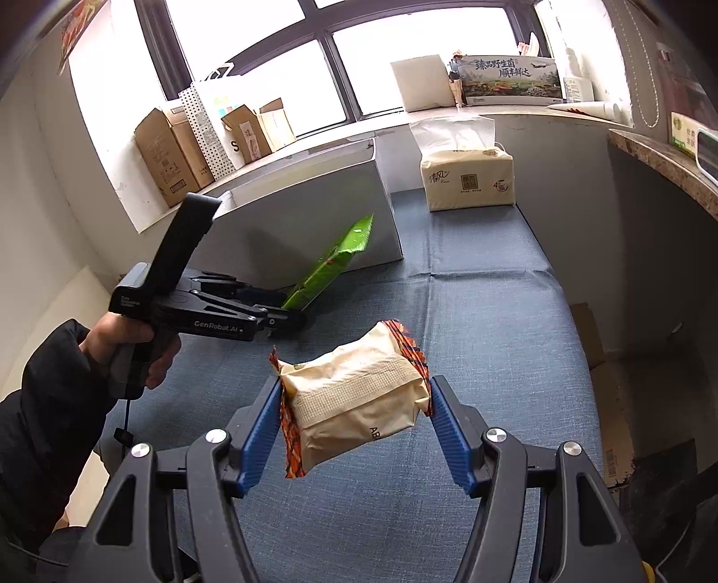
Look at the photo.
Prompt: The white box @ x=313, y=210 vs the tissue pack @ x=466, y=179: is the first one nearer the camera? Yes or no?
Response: yes

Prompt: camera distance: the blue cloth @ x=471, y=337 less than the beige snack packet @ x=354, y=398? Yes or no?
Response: no

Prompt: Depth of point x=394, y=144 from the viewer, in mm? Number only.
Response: 437

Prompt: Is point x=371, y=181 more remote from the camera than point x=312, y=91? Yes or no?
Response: no

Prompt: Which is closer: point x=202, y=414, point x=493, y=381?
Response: point x=493, y=381

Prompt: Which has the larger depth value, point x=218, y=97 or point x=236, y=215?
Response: point x=218, y=97

